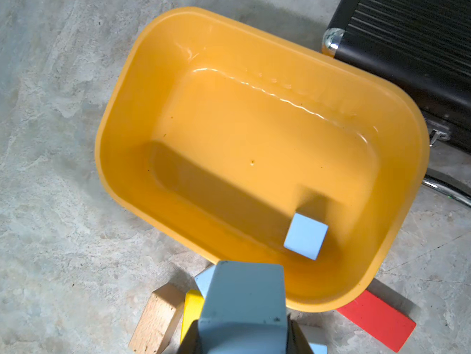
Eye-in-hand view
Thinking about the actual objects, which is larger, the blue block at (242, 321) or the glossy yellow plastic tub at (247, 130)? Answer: the glossy yellow plastic tub
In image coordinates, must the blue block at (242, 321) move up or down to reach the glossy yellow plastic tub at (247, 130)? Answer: up
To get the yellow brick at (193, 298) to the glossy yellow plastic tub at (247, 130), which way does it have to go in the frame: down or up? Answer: up
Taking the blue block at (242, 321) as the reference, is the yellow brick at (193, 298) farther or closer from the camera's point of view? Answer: farther
